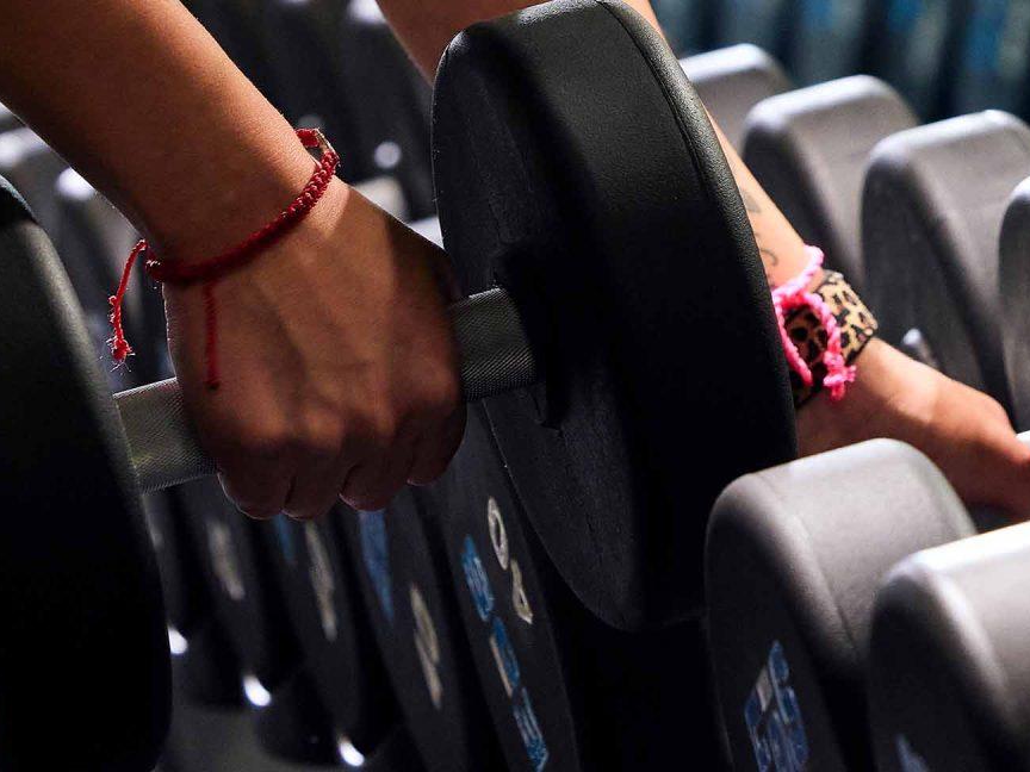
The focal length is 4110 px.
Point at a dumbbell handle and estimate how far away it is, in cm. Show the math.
Location: (472, 367)
Opposite edges: (128, 447), (527, 334)
Apparent size = sqrt((527 - 128)**2 + (447 - 334)**2) = 415 px
Real size ~ 10.8 cm
Distance from the camera = focal length * real size / apparent size = 4110 * 10.8 / 415 = 107.0 cm
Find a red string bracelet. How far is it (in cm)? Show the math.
Location: (216, 263)
Opposite edges: (116, 358), (335, 160)
Apparent size = sqrt((335 - 116)**2 + (358 - 160)**2) = 295 px
Real size ~ 7.5 cm
Distance from the camera = focal length * real size / apparent size = 4110 * 7.5 / 295 = 104.5 cm
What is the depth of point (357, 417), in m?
1.060
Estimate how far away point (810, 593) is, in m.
1.020
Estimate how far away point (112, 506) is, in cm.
104.0
